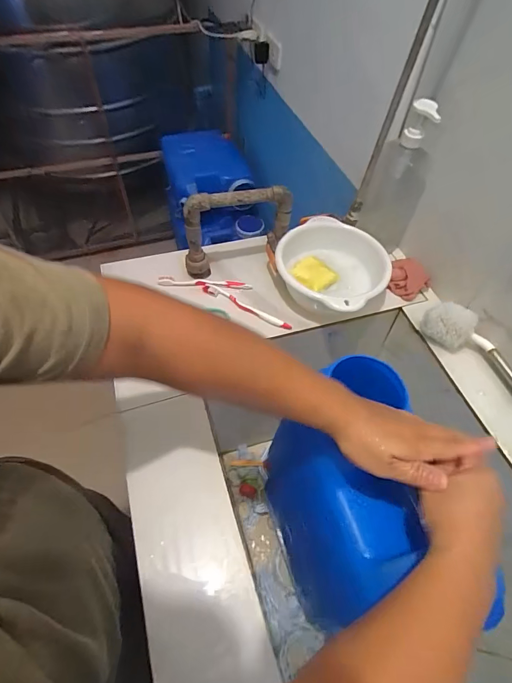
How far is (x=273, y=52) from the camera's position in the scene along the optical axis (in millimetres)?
1191

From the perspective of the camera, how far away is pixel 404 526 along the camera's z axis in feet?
1.45

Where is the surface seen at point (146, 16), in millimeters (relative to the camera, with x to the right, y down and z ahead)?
(-435, -1294, 1464)

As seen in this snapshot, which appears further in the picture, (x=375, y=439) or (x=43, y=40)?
(x=43, y=40)

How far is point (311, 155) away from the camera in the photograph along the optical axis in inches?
54.07

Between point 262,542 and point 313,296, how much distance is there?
57.0 cm

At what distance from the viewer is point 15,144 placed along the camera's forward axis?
152.8cm

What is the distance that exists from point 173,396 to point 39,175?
5.124 ft

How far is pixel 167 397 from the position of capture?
0.58 m

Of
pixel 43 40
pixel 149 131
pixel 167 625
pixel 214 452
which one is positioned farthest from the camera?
pixel 149 131

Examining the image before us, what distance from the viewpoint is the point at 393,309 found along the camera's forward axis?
71.3 cm

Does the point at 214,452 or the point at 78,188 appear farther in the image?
the point at 78,188

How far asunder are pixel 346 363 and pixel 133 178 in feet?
5.49

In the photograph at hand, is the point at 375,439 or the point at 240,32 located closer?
the point at 375,439

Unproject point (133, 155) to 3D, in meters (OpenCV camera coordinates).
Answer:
(-0.554, -0.838, 1.661)

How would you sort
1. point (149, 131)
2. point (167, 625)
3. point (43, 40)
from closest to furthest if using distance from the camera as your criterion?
point (167, 625) → point (43, 40) → point (149, 131)

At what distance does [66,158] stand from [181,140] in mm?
516

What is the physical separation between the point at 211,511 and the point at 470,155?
0.66 m

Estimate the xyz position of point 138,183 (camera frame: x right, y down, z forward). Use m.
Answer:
(-0.574, -0.775, 1.801)

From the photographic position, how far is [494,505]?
33.7 cm

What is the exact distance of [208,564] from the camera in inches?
18.46

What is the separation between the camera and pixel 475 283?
64.5 cm

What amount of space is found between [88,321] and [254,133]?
147.6 centimetres
